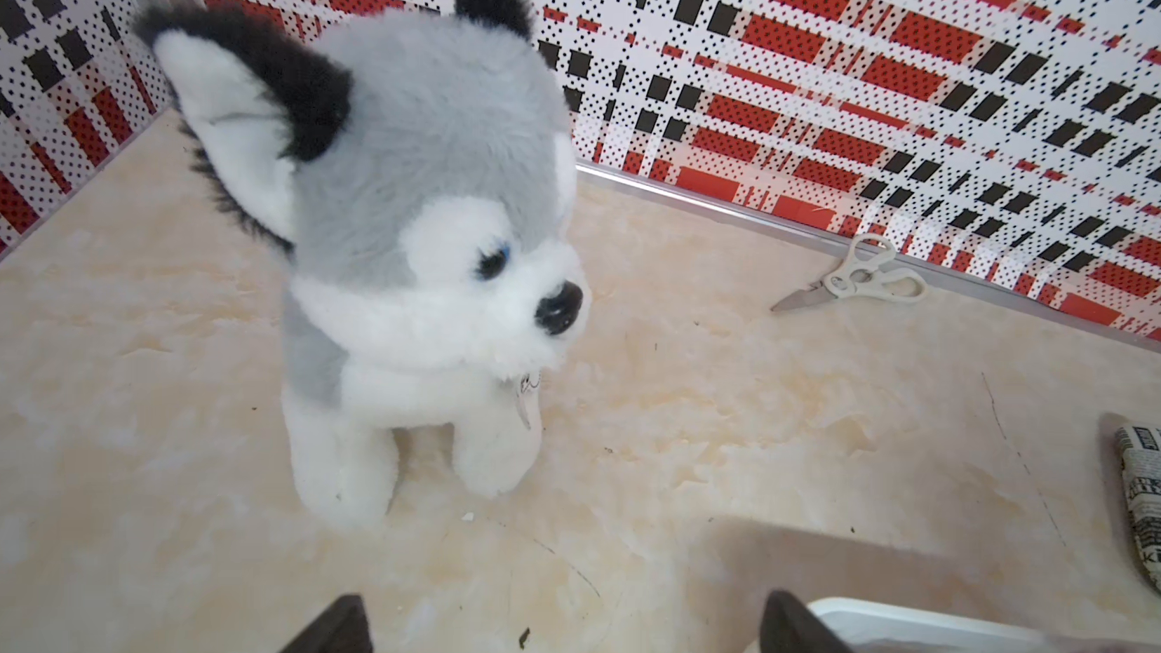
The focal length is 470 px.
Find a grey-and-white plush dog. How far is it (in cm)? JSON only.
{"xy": [419, 226], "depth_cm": 12.8}
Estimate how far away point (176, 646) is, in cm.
22.2
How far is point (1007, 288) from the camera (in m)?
0.56
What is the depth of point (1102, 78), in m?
0.39
